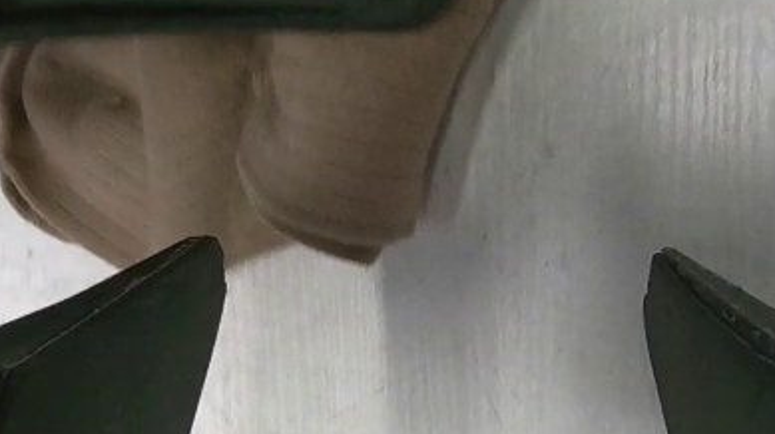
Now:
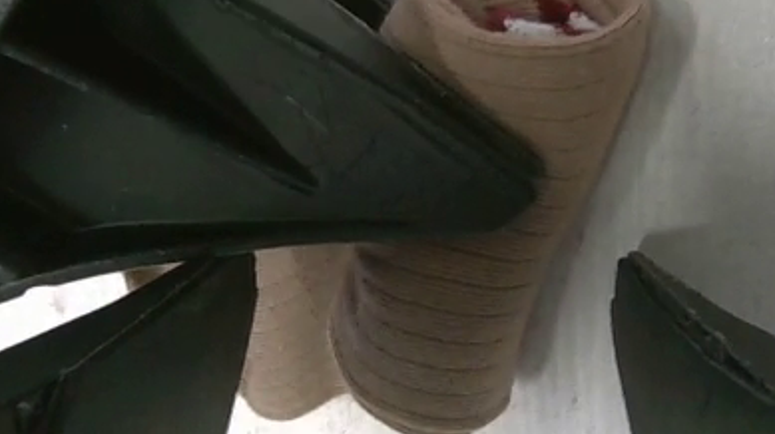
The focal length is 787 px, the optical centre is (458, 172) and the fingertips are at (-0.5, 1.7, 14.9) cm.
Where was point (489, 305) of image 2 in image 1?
[405, 111]
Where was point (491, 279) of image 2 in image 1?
[408, 84]
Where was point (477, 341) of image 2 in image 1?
[392, 147]
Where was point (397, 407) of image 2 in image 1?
[311, 213]
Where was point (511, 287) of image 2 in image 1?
[425, 95]
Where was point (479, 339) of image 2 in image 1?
[394, 145]
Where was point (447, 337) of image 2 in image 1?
[365, 141]
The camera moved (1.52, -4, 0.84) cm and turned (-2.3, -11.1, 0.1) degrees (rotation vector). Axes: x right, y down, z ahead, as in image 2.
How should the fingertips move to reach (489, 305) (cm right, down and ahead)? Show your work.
Same point in image 1: (405, 111)
Lens distortion: small
Corrected for the turn = (405, 111) rotated by (2.3, 11.1, -0.1) degrees = (558, 79)
Shift in y = 79 − 305 = -226 px
Pixels from centre = 79 − 172 = -93 px
Depth = (focal length × move down − pixels from centre × move ahead) / shift = (787 × (-4) − (-93) × 0.84) / (-226) = (-3148 − (-78.12)) / (-226) = -3069.88 / (-226) = 13.6 cm
Right of the camera = (x − centre x) × depth / focal length = (489 − 458) × 13.6 / 787 = 0.5 cm
Down from the camera = (y − centre y) × depth / focal length = (305 − 172) × 13.6 / 787 = 2.3 cm
Offset = (right, down, depth) − fingertips = (0.5, 2.3, 13.6) − (-0.5, 1.7, 14.9) = (1.0, 0.6, -1.3) cm
If I closed now, would that point be between the fingertips? yes
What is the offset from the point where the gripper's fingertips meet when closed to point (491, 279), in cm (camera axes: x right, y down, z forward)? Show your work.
Same point in image 1: (408, 84)
Lens distortion: small
Corrected for the turn = (408, 84) rotated by (2.3, 11.1, -0.1) degrees = (561, 51)
Shift in y = 51 − 279 = -228 px
Pixels from centre = 51 − 172 = -121 px
Depth = (focal length × move down − pixels from centre × move ahead) / shift = (787 × (-4) − (-121) × 0.84) / (-228) = (-3148 − (-101.64)) / (-228) = -3046.36 / (-228) = 13.4 cm
Right of the camera = (x − centre x) × depth / focal length = (491 − 458) × 13.4 / 787 = 0.6 cm
Down from the camera = (y − centre y) × depth / focal length = (279 − 172) × 13.4 / 787 = 1.8 cm
Offset = (right, down, depth) − fingertips = (0.6, 1.8, 13.4) − (-0.5, 1.7, 14.9) = (1.1, 0.1, -1.5) cm
If I closed now, would that point be between the fingertips? maybe
